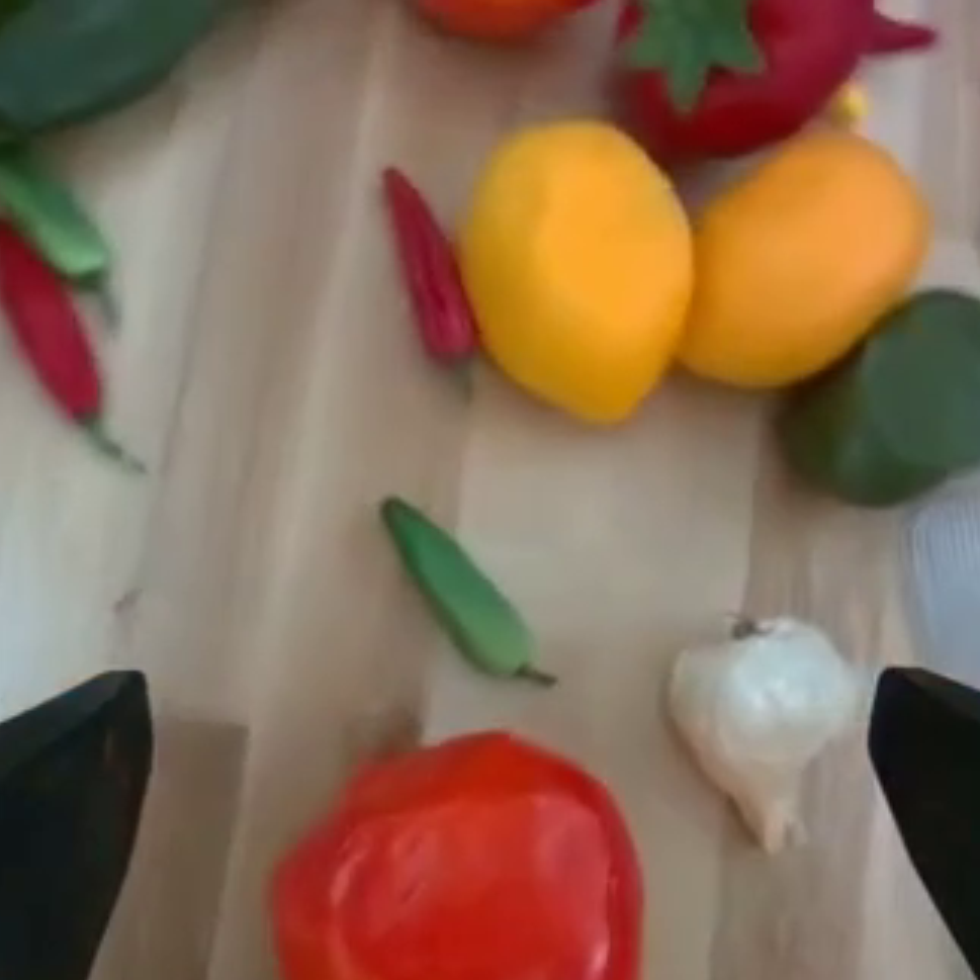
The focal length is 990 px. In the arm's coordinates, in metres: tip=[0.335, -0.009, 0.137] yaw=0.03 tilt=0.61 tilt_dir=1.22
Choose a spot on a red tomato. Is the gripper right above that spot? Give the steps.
Red tomato: at (456, 893)
Where the gripper would land: (320, 746)
Offset right in the image: about 0.020 m
Offset up in the image: about -0.030 m
Image right, in the arm's axes = (cos(yaw), sin(yaw)) = (cos(0.03), sin(0.03)) = (1.000, 0.030)
Image up, in the arm's axes = (-sin(yaw), cos(yaw)) = (-0.030, 1.000)
Move = offset right * image right + offset up * image up = 0.020 * (1.000, 0.030) + (-0.030) * (-0.030, 1.000) = (0.021, -0.029) m
Target = tip + move = (0.335, -0.009) + (0.021, -0.029) = (0.356, -0.038) m
Distance to move = sqrt(0.021^2 + (-0.029)^2) = 0.036 m
Lined up (within 0.02 m)? 0.036 >= 0.02, so no
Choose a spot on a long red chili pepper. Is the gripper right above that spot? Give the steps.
Long red chili pepper: at (31, 292)
Where the gripper would land: (320, 746)
Offset right in the image: about -0.074 m
Offset up in the image: about 0.105 m
Image right, in the arm's axes = (cos(yaw), sin(yaw)) = (cos(0.03), sin(0.03)) = (1.000, 0.030)
Image up, in the arm's axes = (-sin(yaw), cos(yaw)) = (-0.030, 1.000)
Move = offset right * image right + offset up * image up = -0.074 * (1.000, 0.030) + 0.105 * (-0.030, 1.000) = (-0.077, 0.103) m
Target = tip + move = (0.335, -0.009) + (-0.077, 0.103) = (0.258, 0.094) m
Distance to move = sqrt((-0.077)^2 + 0.103^2) = 0.129 m
Lined up (within 0.02 m)? 0.129 >= 0.02, so no
